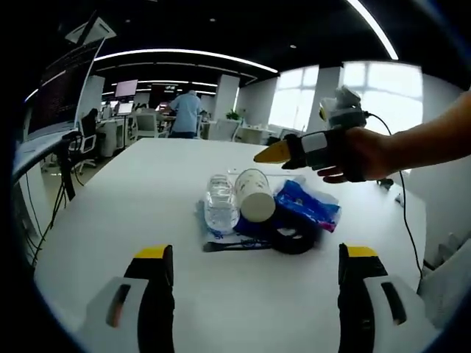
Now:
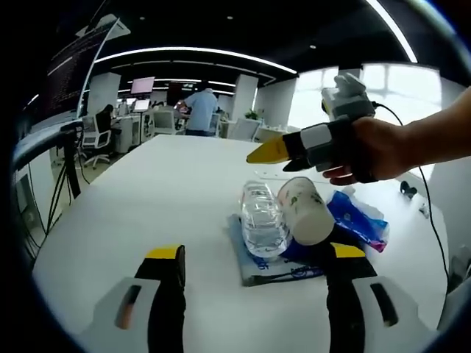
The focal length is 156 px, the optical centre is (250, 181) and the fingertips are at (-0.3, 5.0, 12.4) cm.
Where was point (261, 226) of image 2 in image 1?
[219, 208]
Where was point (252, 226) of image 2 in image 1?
[212, 207]
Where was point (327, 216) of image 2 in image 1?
[269, 198]
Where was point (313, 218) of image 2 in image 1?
[255, 200]
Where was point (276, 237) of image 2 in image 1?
[230, 216]
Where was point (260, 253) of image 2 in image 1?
[218, 227]
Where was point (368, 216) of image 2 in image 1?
[320, 201]
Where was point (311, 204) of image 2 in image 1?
[255, 188]
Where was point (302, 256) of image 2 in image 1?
[251, 230]
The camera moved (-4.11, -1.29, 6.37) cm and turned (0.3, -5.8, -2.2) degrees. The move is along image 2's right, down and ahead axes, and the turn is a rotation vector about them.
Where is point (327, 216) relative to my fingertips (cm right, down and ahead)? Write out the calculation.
In image 1: (269, 198)
Lens distortion: too large to triangulate
Depth by eye: about 15.9 cm
Right of the camera: about 8.8 cm
Down from the camera: about 4.0 cm
From the fingertips = (right, down, depth) - fingertips = (8.8, 4.0, 15.9) - (-0.3, 5.0, 12.4) = (9.1, -1.0, 3.5) cm
Between the fingers? no
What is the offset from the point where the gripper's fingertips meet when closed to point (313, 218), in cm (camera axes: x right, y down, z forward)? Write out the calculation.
In image 1: (255, 200)
Lens distortion: too large to triangulate
Depth by eye: about 15.9 cm
Right of the camera: about 6.9 cm
Down from the camera: about 4.1 cm
From the fingertips = (right, down, depth) - fingertips = (6.9, 4.1, 15.9) - (-0.3, 5.0, 12.4) = (7.2, -0.9, 3.5) cm
Between the fingers? no
